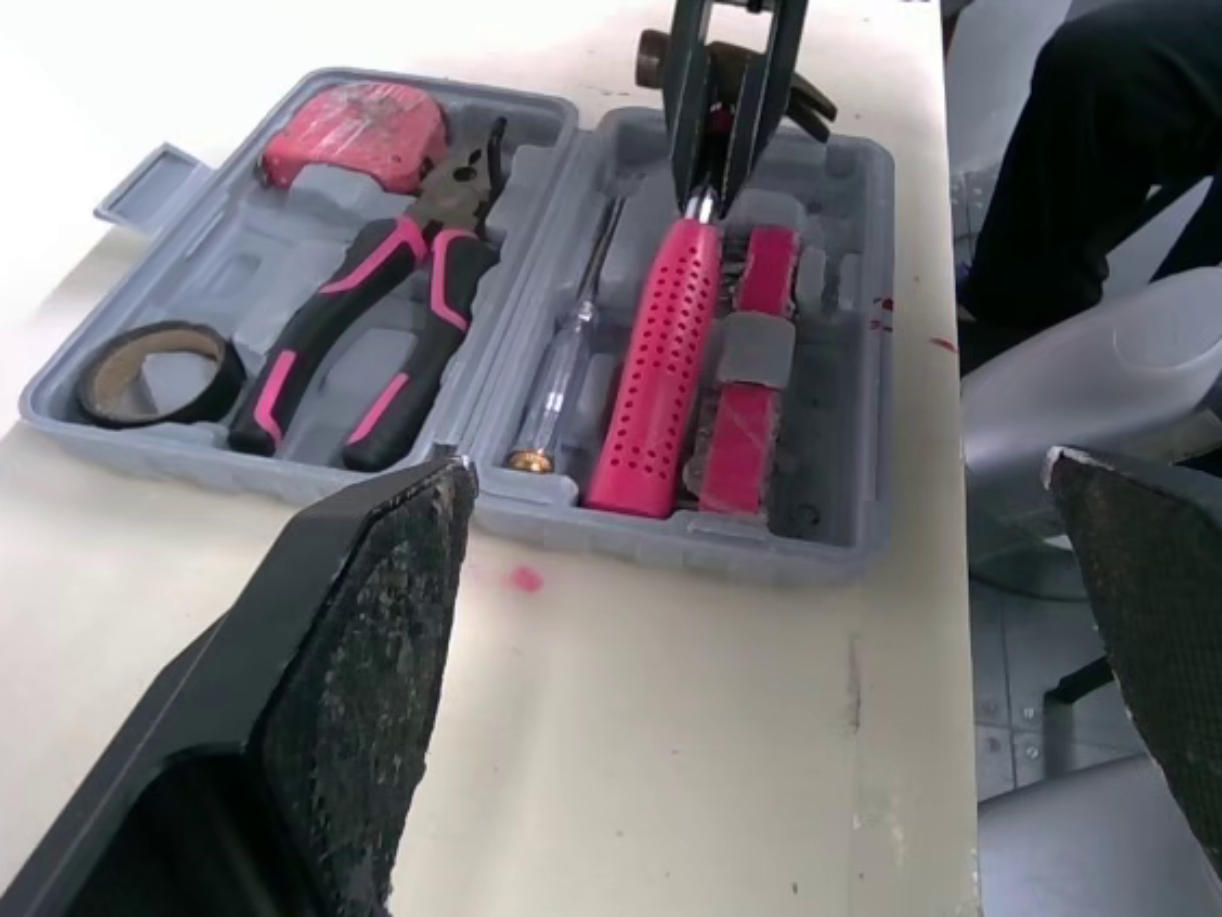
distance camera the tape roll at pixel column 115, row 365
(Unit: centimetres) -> approximately 24 centimetres
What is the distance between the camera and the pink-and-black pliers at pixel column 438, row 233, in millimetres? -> approximately 289 millimetres
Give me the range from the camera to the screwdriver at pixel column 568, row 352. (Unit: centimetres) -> approximately 26 centimetres
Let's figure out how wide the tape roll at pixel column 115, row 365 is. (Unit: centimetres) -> approximately 4 centimetres
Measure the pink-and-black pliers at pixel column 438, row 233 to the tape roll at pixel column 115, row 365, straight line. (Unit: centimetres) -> approximately 10 centimetres
